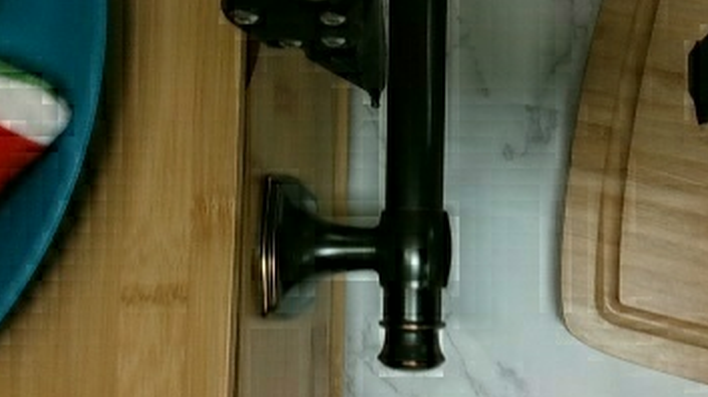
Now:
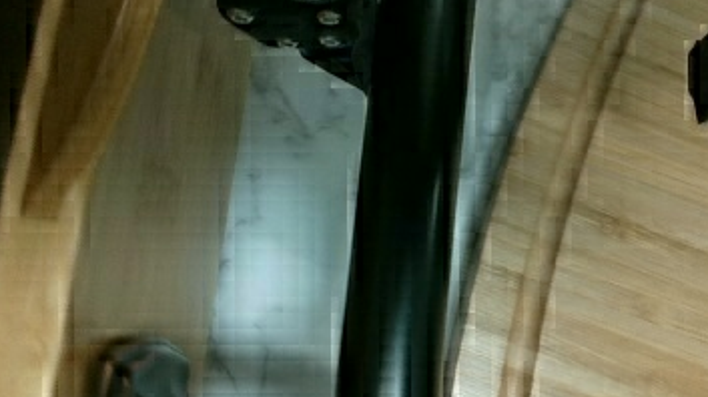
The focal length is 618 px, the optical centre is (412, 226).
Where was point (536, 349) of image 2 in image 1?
[624, 179]
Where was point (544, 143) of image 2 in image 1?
[619, 26]
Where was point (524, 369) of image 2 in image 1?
[617, 194]
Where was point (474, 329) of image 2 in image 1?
[574, 169]
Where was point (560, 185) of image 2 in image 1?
[634, 56]
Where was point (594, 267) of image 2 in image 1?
[666, 113]
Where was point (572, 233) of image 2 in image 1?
[646, 90]
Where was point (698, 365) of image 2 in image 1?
out of view
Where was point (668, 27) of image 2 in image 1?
out of view
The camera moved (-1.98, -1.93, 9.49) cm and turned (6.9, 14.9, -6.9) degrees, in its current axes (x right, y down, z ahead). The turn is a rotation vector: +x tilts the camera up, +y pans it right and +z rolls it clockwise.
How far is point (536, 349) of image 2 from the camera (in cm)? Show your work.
In image 1: (624, 179)
Lens distortion: small
Without the rotation = (624, 179) rotated by (-6.9, -14.9, 6.9) degrees = (455, 269)
Shift in x = 455 - 536 = -81 px
Pixels from centre = 455 - 412 = 43 px
Depth = (focal length · move right - pixels from centre · move ahead) / shift = (618 · (-1.98) - 43 · 9.49) / (-81) = (-1223.64 - 408.07) / (-81) = -1631.71 / (-81) = 20.1 cm
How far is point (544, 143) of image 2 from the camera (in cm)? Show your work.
In image 1: (619, 26)
Lens distortion: small
Without the rotation = (619, 26) rotated by (-6.9, -14.9, 6.9) degrees = (464, 129)
Shift in x = 464 - 544 = -80 px
Pixels from centre = 464 - 412 = 52 px
Depth = (focal length · move right - pixels from centre · move ahead) / shift = (618 · (-1.98) - 52 · 9.49) / (-80) = (-1223.64 - 493.48) / (-80) = -1717.12 / (-80) = 21.5 cm
